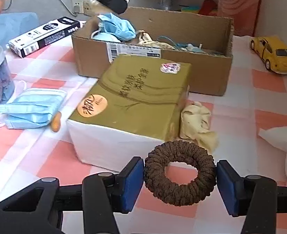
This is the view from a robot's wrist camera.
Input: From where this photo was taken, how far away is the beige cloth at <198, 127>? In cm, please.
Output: 27.0 centimetres
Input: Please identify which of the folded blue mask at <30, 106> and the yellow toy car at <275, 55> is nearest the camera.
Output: the folded blue mask
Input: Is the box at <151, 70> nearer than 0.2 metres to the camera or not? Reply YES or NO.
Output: NO
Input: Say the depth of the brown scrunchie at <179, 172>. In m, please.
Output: 0.256 metres
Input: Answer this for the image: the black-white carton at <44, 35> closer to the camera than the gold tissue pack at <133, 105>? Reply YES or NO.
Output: NO
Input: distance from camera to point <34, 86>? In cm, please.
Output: 38.7 centimetres
